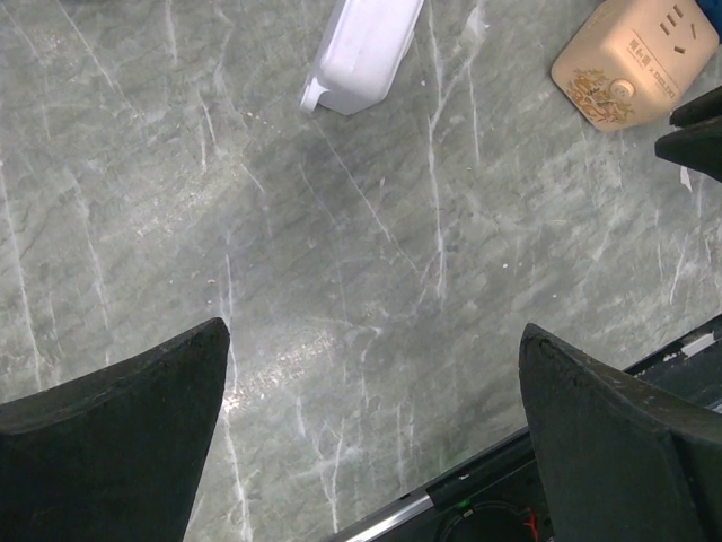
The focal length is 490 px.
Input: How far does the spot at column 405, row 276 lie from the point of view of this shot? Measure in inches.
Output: about 12.1 inches
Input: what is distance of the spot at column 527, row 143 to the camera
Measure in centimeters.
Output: about 30.4 centimeters
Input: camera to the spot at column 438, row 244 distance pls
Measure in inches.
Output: about 12.1 inches
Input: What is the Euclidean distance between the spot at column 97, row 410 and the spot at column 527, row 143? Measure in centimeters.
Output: about 28.5 centimeters
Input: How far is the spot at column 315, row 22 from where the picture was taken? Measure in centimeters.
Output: about 27.1 centimeters
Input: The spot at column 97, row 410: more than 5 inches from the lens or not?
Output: nope
